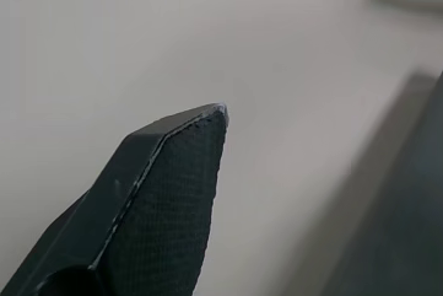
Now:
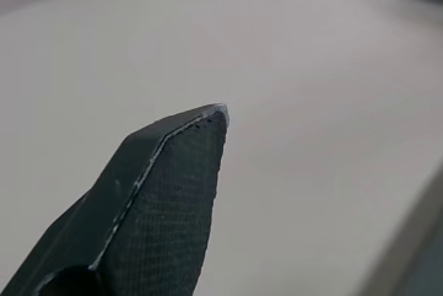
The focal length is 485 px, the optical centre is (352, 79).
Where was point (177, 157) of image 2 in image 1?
on the gripper
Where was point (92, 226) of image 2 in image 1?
on the gripper
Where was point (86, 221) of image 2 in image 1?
on the gripper
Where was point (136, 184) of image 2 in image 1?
on the gripper
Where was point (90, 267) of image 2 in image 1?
on the gripper
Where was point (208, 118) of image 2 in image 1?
on the gripper
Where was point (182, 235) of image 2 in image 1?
on the gripper
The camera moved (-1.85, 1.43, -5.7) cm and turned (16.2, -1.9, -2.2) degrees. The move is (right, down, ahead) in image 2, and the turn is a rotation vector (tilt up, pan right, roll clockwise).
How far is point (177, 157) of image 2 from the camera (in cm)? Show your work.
Same point in image 1: it moves with the camera, so can't triangulate
Estimated depth ≈ 7.6 cm
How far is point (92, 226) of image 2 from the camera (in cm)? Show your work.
Same point in image 1: it moves with the camera, so can't triangulate
Estimated depth ≈ 5.9 cm
